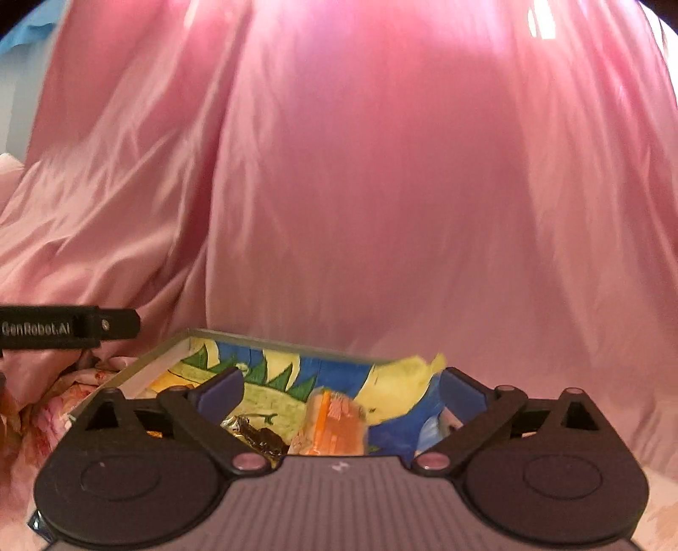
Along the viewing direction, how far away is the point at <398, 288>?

43.0 centimetres or so.

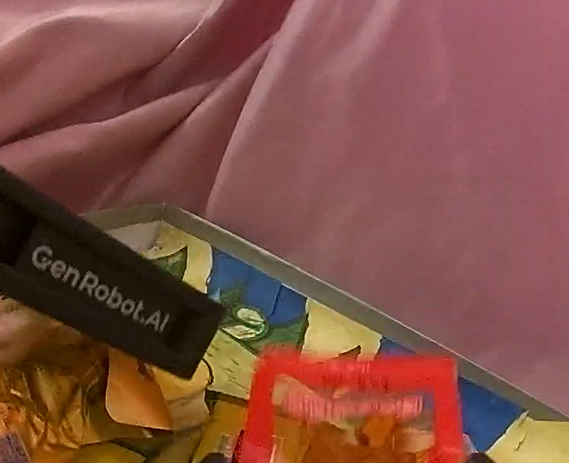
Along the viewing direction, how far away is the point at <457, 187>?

33.1 centimetres or so.

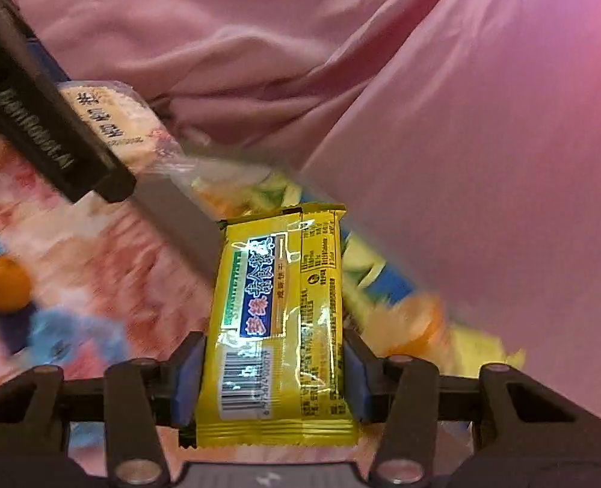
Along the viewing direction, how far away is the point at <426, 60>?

44.3 centimetres or so.

